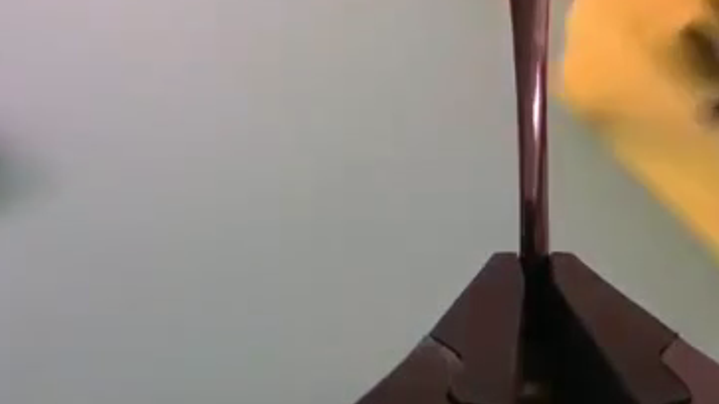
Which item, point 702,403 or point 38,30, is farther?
point 38,30

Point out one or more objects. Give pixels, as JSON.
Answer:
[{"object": "dark spoon", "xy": [525, 44]}]

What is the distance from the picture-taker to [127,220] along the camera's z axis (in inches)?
12.01

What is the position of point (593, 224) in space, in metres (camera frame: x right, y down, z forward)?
(0.120, 0.012, 0.315)

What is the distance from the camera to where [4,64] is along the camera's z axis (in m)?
0.342

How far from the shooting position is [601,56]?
370 millimetres

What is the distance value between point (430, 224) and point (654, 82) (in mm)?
177

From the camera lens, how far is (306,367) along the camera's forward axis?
10.86 inches

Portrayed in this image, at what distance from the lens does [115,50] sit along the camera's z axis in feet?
1.149

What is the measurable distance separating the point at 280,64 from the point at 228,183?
77 mm

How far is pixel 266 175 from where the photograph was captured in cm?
32.0

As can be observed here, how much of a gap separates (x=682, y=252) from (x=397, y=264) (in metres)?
0.148

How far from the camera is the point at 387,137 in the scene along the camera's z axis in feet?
1.097

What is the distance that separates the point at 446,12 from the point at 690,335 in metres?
0.229

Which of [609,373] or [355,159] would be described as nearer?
[609,373]

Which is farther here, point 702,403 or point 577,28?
point 577,28

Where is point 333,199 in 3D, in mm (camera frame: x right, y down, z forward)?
(-11, -2, 315)

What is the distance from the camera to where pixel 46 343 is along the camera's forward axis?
10.94 inches
